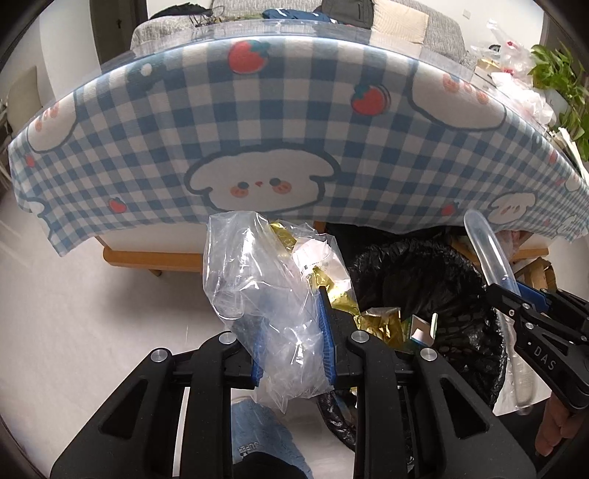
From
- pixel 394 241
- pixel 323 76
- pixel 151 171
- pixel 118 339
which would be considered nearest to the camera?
pixel 323 76

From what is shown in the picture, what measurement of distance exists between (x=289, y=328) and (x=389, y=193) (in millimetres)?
158

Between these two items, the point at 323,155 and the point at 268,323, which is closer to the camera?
the point at 268,323

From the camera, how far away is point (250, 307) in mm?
80

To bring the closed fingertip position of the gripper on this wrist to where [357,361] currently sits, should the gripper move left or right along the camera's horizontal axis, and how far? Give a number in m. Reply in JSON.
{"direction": "right", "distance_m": 0.023}

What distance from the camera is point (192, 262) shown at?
0.345 m

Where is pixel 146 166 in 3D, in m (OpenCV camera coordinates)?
(-0.122, -0.063, 0.153)

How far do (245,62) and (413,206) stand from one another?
19.4cm

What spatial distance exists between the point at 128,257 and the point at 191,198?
0.259 metres

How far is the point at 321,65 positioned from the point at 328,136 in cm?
5.3

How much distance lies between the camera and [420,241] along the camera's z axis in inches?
10.32

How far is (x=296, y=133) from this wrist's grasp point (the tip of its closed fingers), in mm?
109

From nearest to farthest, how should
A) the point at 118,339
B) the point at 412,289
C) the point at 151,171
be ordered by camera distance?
1. the point at 151,171
2. the point at 412,289
3. the point at 118,339

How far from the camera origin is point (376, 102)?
0.118 m

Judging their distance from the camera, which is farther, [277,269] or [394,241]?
[394,241]

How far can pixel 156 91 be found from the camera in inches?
3.98

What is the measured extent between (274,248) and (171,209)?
166 millimetres

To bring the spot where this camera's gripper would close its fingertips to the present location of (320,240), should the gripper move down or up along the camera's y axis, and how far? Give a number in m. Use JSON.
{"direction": "up", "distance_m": 0.036}

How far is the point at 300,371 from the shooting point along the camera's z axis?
0.084 meters

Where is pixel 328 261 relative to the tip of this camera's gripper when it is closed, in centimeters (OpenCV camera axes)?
(2.2, -2.3, 0.8)

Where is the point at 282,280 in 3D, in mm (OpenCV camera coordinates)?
(-4, 15, 87)

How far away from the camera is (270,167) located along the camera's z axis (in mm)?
168

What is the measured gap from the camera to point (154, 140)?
0.438 feet

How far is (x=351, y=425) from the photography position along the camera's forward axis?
6.40 inches

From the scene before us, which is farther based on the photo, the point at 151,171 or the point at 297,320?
the point at 151,171

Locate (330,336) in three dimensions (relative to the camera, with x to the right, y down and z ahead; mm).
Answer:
(14, 36, 80)

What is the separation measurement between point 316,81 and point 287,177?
0.083 meters
